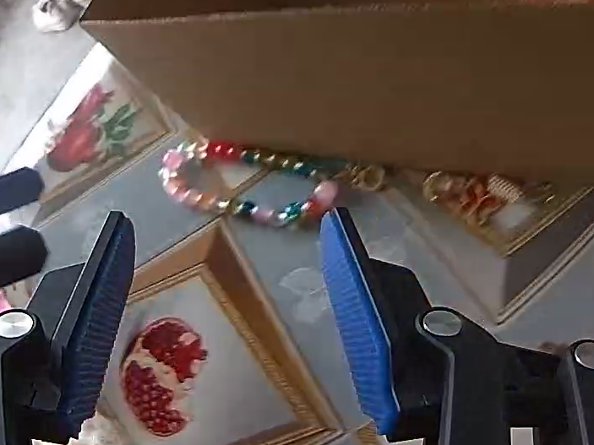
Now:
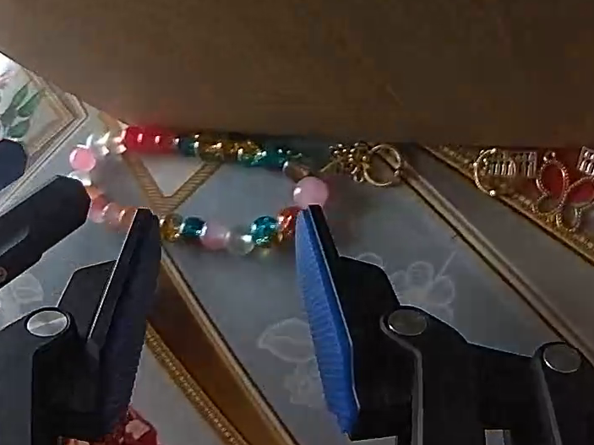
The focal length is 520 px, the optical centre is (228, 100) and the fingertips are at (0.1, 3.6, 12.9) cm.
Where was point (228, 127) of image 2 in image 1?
[279, 147]
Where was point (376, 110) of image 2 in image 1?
[379, 145]
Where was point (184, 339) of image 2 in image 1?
[231, 281]
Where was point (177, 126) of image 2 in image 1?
[246, 143]
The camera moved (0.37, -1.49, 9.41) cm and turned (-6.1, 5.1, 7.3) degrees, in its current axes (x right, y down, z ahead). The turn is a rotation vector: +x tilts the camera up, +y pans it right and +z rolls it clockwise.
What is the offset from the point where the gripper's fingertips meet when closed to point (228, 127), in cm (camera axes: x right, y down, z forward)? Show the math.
Same point in image 1: (279, 147)
Lens distortion: small
With the camera's turn undone = (279, 147) rotated by (6.1, -5.1, -7.3) degrees = (235, 88)
Disparity in y = 88 − 127 = -39 px
Pixels from centre = 88 − 100 = -12 px
Depth = (focal length × move down − pixels from centre × move ahead) / disparity = (520 × (-1.49) − (-12) × 9.41) / (-39) = (-774.8 − (-112.92)) / (-39) = -661.88 / (-39) = 17.0 cm
Right of the camera = (x − centre x) × depth / focal length = (228 − 228) × 17.0 / 520 = 0.0 cm
Down from the camera = (y − centre y) × depth / focal length = (127 − 100) × 17.0 / 520 = 0.9 cm
From the fingertips = (right, down, depth) − fingertips = (0.0, 0.9, 17.0) − (0.1, 3.6, 12.9) = (-0.1, -2.7, 4.1) cm
If I closed now, would that point be between the fingertips? no
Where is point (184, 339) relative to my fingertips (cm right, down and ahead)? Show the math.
Same point in image 1: (231, 281)
Lens distortion: large, but it has little effect on this depth
With the camera's turn undone = (231, 281) rotated by (6.1, -5.1, -7.3) degrees = (204, 222)
Disparity in y = 222 − 339 = -117 px
Pixels from centre = 222 − 100 = 122 px
Depth = (focal length × move down − pixels from centre × move ahead) / disparity = (520 × (-1.49) − 122 × 9.41) / (-117) = (-774.8 − 1148.02) / (-117) = -1922.82 / (-117) = 16.4 cm
Right of the camera ≈ -1.5 cm
Down from the camera ≈ 8.2 cm
From the fingertips = (right, down, depth) − fingertips = (-1.5, 8.2, 16.4) − (0.1, 3.6, 12.9) = (-1.6, 4.6, 3.5) cm
If I closed now, would that point be between the fingertips? no
